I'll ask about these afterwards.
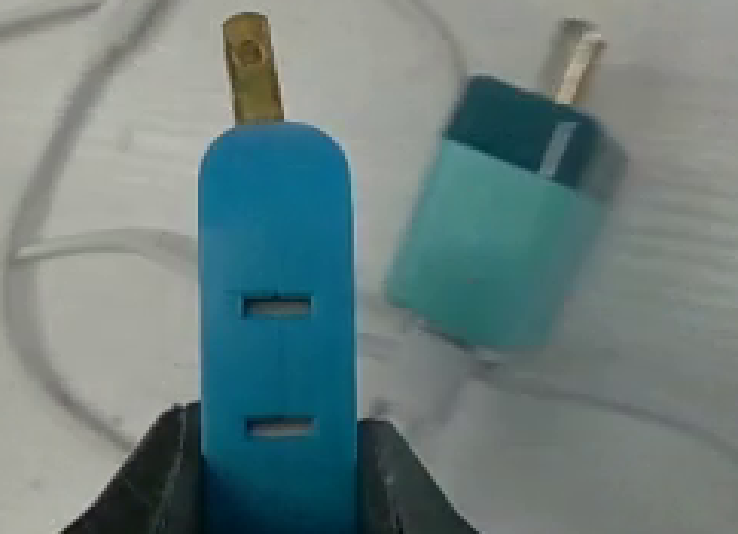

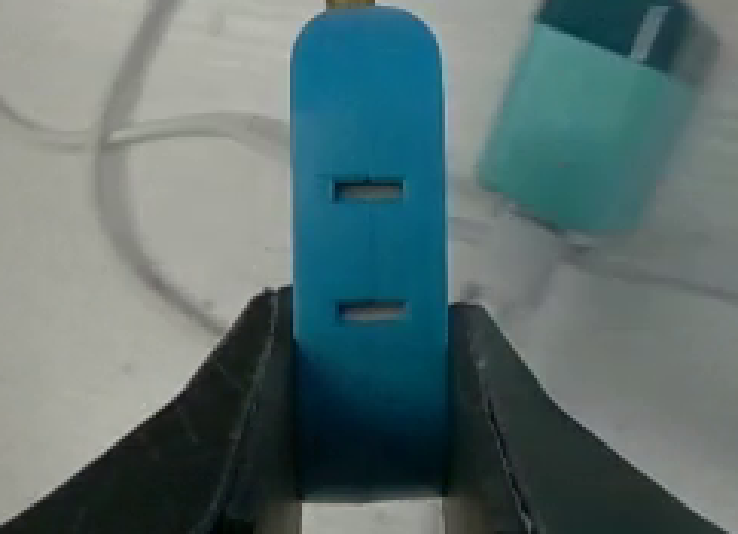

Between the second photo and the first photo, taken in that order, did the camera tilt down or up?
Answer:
Up.
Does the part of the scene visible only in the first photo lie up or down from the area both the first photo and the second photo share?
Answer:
Up.
